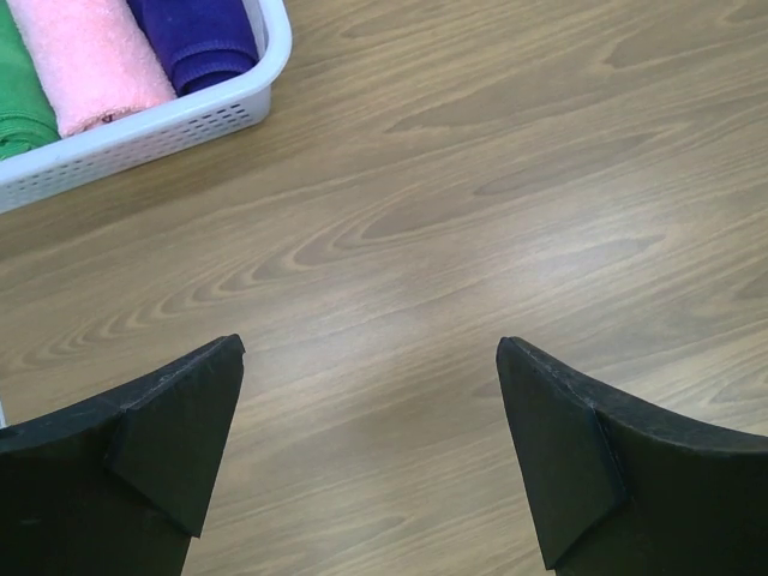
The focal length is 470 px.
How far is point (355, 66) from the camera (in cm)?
38.8
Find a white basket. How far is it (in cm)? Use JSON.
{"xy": [52, 168], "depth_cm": 28.1}
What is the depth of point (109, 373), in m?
0.36
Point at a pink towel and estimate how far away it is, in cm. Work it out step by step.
Pixel: (100, 72)
Opposite edges: (37, 70), (140, 30)
Span in the image = sqrt((140 - 37)^2 + (70 - 30)^2) = 110 px
Real span: about 7.3 cm
Depth = focal length * real span / span in the image = 470 * 7.3 / 110 = 31.2 cm
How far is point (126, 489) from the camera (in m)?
0.09
